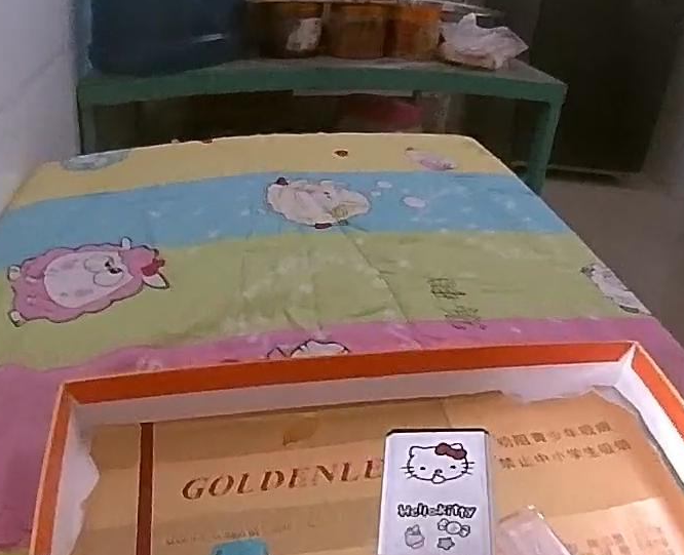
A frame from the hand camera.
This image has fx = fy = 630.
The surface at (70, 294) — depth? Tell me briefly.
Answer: About 39.9 cm.
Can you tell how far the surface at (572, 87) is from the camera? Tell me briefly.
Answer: It's roughly 200.6 cm from the lens.
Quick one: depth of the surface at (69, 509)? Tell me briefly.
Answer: It's 23.9 cm away.
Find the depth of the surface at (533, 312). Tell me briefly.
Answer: Depth: 40.2 cm.
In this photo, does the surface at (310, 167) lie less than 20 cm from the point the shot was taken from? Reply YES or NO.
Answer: NO.
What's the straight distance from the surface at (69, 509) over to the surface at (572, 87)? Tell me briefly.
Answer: About 211.7 cm.
